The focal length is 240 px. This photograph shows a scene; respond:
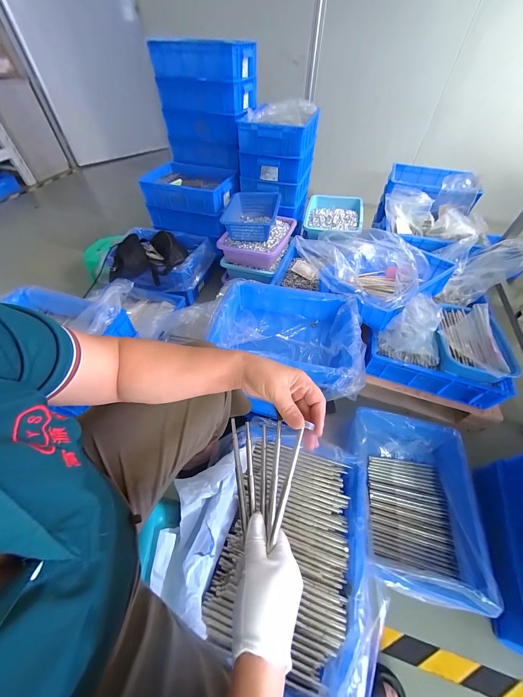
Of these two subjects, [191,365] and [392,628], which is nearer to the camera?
[191,365]

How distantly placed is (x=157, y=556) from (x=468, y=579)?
717mm

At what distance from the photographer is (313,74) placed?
1675 millimetres

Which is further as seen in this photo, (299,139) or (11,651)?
(299,139)

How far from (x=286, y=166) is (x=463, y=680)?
1693 millimetres

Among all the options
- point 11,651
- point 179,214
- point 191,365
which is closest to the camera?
point 11,651

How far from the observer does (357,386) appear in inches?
25.55

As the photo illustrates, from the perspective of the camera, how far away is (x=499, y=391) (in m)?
0.719

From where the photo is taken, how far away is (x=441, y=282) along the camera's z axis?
90.6 cm

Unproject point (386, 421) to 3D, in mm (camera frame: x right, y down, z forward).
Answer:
(397, 233, 776)

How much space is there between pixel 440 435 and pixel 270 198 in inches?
48.04

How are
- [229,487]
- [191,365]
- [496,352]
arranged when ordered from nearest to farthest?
[191,365], [229,487], [496,352]

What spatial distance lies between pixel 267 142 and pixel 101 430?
1.248 m

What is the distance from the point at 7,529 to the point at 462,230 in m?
1.413

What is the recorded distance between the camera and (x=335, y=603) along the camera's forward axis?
449 millimetres

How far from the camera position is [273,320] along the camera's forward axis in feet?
2.853

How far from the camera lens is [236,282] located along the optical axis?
33.00 inches

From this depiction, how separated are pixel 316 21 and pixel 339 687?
2.450 metres

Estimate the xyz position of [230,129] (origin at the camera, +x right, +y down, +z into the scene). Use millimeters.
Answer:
(-145, -1018, 1134)

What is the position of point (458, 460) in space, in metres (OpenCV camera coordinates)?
(0.611, 0.348, 0.759)

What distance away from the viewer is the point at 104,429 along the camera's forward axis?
0.366 m

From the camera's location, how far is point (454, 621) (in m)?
0.603

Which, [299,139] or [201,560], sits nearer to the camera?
[201,560]
